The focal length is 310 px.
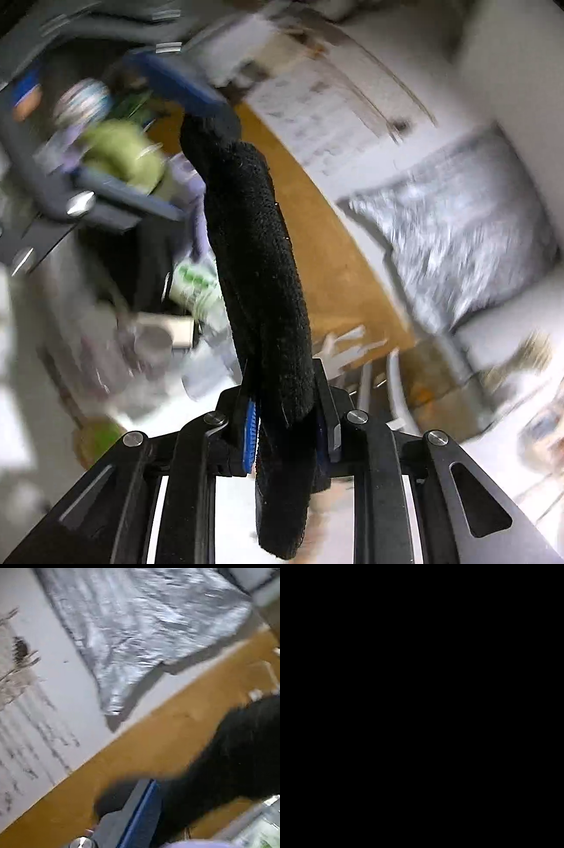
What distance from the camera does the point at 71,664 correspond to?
104.0 centimetres

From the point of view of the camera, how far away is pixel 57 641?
103.8 centimetres

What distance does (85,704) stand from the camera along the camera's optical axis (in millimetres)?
1041

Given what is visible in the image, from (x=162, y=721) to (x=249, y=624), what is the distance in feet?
1.529

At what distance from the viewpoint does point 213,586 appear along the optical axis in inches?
39.49

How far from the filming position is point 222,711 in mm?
1039

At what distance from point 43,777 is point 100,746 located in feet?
0.779

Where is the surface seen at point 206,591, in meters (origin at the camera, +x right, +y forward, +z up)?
(0.218, 1.018, 0.409)

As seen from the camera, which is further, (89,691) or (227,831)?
(89,691)

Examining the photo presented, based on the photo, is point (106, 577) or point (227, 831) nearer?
point (227, 831)

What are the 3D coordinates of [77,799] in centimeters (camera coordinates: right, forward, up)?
(-22.9, 103.5, -30.7)

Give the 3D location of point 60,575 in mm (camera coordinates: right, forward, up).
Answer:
(-318, 1046, 467)

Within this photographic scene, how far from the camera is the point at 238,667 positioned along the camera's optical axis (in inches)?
40.85

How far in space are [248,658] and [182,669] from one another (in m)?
0.240

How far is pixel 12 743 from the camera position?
1033 mm

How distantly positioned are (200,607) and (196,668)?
218 millimetres

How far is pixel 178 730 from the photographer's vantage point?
104.0cm

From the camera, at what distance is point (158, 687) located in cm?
104.5

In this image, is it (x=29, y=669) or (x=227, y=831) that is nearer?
(x=227, y=831)

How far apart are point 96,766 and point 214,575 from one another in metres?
0.765

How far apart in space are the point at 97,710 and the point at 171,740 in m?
0.267
